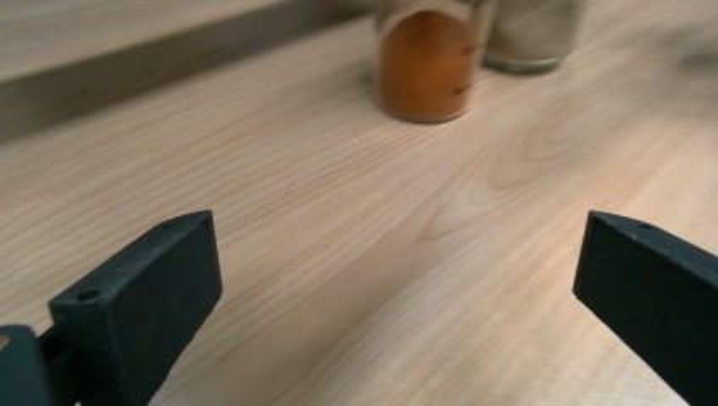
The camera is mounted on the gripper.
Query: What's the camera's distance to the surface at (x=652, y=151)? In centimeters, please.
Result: The estimated depth of the surface at (x=652, y=151) from the camera is 26.4 cm.
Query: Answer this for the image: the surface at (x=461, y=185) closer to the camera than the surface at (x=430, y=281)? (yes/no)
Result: No
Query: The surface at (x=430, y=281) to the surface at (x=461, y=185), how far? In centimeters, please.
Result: The direct distance between the surface at (x=430, y=281) and the surface at (x=461, y=185) works out to 7.5 cm.
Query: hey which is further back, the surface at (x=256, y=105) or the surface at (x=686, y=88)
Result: Seen from the camera, of the surface at (x=256, y=105) and the surface at (x=686, y=88) the further one is the surface at (x=686, y=88).
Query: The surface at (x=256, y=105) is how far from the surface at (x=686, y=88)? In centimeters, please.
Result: Taking depth into account, the surface at (x=686, y=88) and the surface at (x=256, y=105) are 37.5 cm apart.
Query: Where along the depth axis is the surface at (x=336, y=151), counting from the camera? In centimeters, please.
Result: The surface at (x=336, y=151) lies at roughly 24.6 cm from the camera.
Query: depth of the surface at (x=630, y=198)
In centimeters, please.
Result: Looking through the camera, the surface at (x=630, y=198) is about 22.9 cm away.
